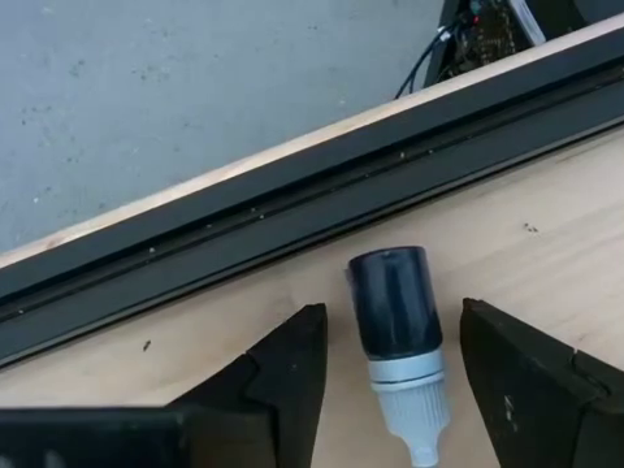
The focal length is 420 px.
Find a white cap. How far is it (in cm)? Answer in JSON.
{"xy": [407, 378], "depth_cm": 8.6}
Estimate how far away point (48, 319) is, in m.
0.101
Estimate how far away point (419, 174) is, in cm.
9.8
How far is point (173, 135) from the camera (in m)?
0.798
